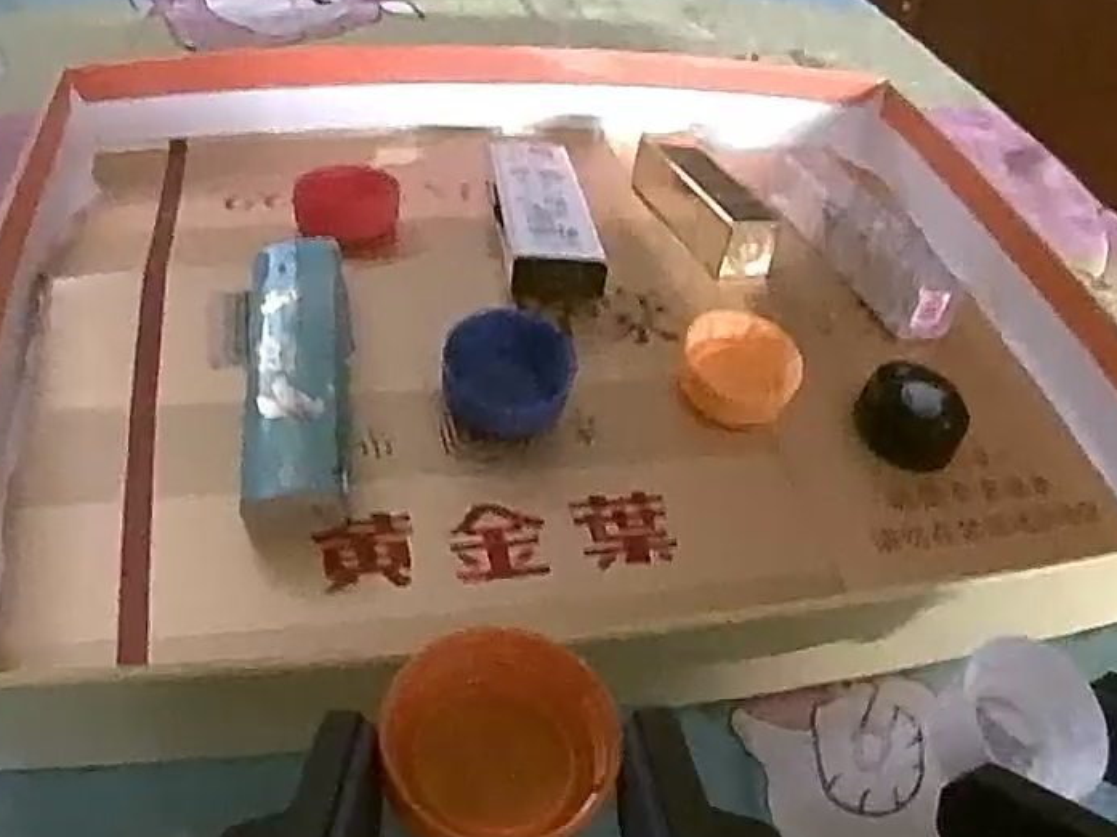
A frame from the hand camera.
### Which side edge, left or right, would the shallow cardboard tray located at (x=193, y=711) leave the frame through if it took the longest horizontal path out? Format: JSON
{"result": "right"}

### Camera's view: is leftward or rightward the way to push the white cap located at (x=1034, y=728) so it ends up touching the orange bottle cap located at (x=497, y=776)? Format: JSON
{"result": "leftward"}

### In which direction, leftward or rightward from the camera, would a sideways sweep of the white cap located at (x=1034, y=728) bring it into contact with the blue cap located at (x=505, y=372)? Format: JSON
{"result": "leftward"}

